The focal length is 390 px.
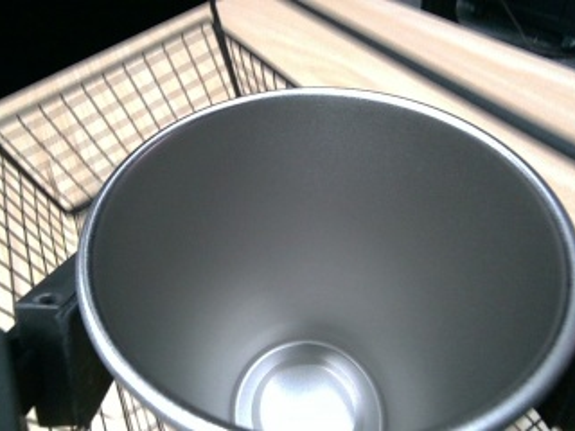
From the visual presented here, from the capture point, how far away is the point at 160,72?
1.179 ft

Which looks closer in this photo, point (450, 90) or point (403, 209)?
point (403, 209)

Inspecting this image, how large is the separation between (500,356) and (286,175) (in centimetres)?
6.2

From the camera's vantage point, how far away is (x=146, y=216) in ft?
0.280

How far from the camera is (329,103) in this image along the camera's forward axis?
95mm

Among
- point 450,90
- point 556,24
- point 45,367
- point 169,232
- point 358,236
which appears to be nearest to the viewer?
point 45,367

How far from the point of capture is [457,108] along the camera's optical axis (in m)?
0.258

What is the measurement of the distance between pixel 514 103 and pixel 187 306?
0.806ft

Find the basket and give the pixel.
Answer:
[26,223]

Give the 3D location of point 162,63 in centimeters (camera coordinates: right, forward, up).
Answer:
(-12.1, 37.1, 14.7)

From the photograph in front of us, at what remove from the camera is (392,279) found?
109 millimetres

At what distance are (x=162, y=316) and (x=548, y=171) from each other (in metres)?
0.217

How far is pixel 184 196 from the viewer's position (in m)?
0.093

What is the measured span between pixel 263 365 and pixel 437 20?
31.0 cm

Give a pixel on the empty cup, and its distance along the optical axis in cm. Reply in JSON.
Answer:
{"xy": [333, 270], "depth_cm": 12.2}

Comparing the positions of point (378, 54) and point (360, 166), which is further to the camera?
point (378, 54)

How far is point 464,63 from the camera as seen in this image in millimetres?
285

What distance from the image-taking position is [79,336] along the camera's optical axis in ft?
0.218

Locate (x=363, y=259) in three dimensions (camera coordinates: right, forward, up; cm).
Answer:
(2.2, 11.4, -1.3)
